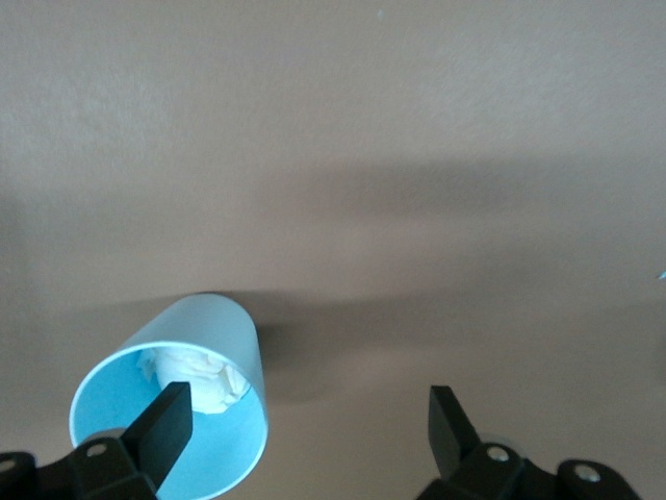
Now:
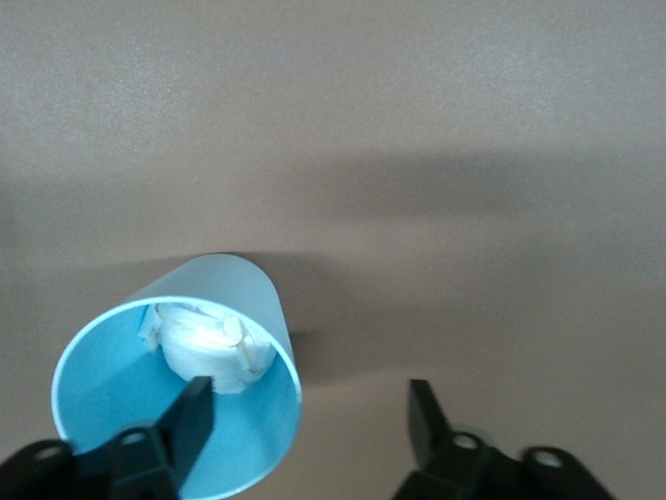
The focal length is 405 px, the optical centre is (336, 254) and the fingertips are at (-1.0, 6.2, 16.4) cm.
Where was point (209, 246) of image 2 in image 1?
[196, 285]
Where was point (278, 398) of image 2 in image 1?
[252, 416]
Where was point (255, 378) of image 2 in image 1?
[234, 400]
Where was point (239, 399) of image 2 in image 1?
[221, 417]
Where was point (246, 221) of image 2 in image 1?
[232, 252]
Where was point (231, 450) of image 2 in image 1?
[212, 460]
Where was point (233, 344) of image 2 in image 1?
[216, 372]
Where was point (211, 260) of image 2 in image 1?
[197, 301]
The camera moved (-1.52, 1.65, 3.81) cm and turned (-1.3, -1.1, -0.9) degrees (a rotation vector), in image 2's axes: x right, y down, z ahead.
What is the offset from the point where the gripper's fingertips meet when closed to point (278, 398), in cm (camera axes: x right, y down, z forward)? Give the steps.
In image 1: (252, 416)
Lens distortion: small
With the camera's turn undone = (252, 416) rotated by (1.3, 1.1, 0.9) degrees = (258, 404)
Parallax in x = 258 - 278 = -20 px
Pixels from centre = 258 - 336 = -78 px
Depth = (focal length · move right - pixels from centre · move ahead) / parallax = (405 · (-1.52) - (-78) · 3.81) / (-20) = (-615.6 - (-297.18)) / (-20) = -318.42 / (-20) = 15.9 cm
Right of the camera = (x - centre x) · depth / focal length = (278 - 336) · 15.9 / 405 = -2.3 cm
Down from the camera = (y - centre y) · depth / focal length = (398 - 254) · 15.9 / 405 = 5.7 cm
Offset = (right, down, depth) - fingertips = (-2.3, 5.7, 15.9) - (-1.0, 6.2, 16.4) = (-1.3, -0.5, -0.5) cm
If I closed now, would that point be between the fingertips? yes
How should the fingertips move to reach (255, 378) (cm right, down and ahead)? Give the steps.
In image 1: (234, 400)
Lens distortion: small
With the camera's turn undone = (234, 400) rotated by (1.3, 1.1, 0.9) degrees = (241, 388)
Parallax in x = 241 - 255 = -14 px
Pixels from centre = 241 - 336 = -95 px
Depth = (focal length · move right - pixels from centre · move ahead) / parallax = (405 · (-1.52) - (-95) · 3.81) / (-14) = (-615.6 - (-361.95)) / (-14) = -253.65 / (-14) = 18.1 cm
Right of the camera = (x - centre x) · depth / focal length = (255 - 336) · 18.1 / 405 = -3.6 cm
Down from the camera = (y - centre y) · depth / focal length = (378 - 254) · 18.1 / 405 = 5.5 cm
Offset = (right, down, depth) - fingertips = (-3.6, 5.5, 18.1) - (-1.0, 6.2, 16.4) = (-2.6, -0.7, 1.7) cm
If I closed now, would that point be between the fingertips? no
